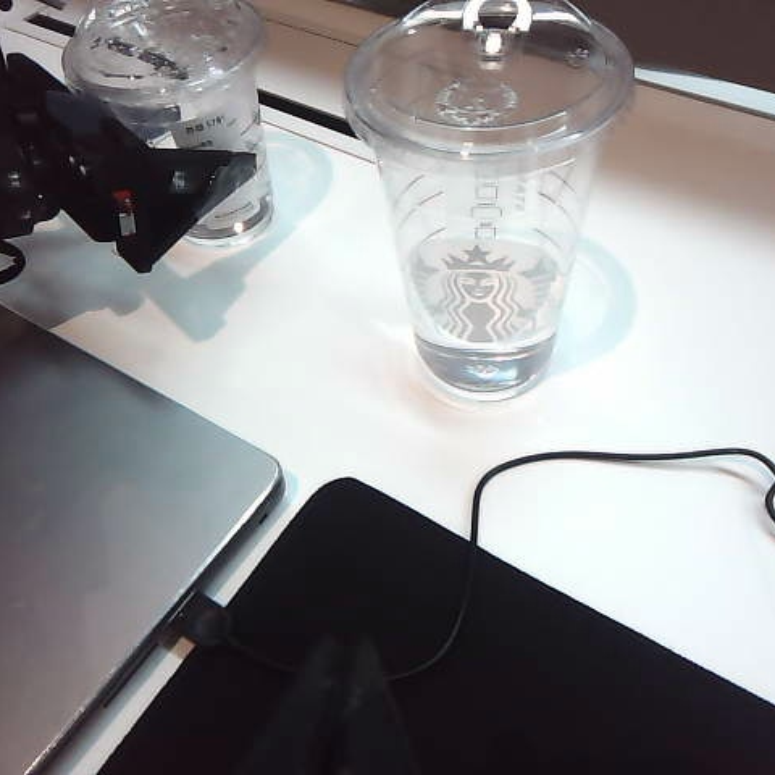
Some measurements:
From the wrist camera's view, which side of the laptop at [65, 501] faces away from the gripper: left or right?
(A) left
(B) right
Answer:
A
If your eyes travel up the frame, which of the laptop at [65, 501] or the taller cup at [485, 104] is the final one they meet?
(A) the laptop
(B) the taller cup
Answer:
B
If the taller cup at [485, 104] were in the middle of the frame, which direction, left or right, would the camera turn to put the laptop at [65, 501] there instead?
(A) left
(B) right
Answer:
A
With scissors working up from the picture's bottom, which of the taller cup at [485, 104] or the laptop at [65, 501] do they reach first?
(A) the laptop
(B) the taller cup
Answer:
A
